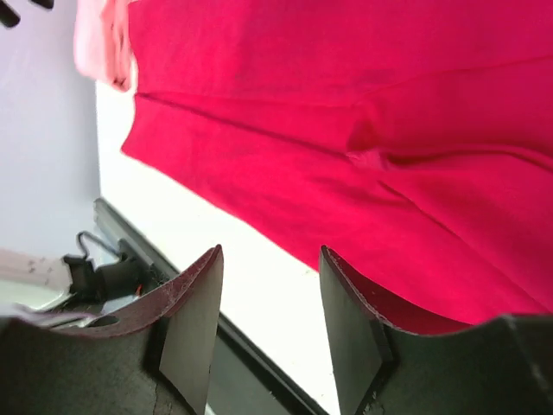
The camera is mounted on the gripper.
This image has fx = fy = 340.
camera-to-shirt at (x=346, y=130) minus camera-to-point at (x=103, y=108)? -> Just about -43.9 cm.
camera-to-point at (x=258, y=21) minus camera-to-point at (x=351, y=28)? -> Just about 6.8 cm.
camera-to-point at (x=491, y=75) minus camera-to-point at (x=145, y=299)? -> Just about 6.6 cm.
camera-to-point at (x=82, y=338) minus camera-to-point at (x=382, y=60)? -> Just about -15.4 cm.
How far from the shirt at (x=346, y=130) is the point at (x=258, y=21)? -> Roughly 13.1 cm in a straight line.
